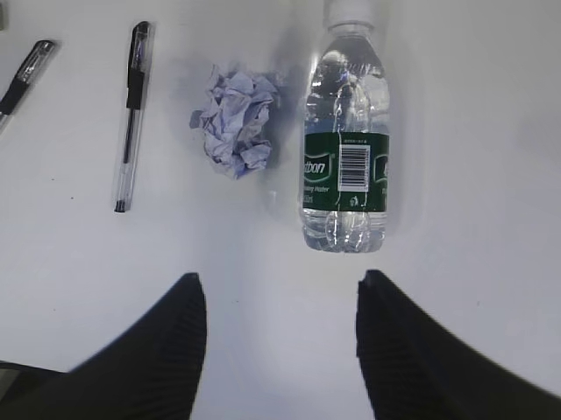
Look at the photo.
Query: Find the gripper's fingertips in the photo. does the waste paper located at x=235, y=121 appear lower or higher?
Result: higher
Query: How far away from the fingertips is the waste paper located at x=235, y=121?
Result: 7.3 in
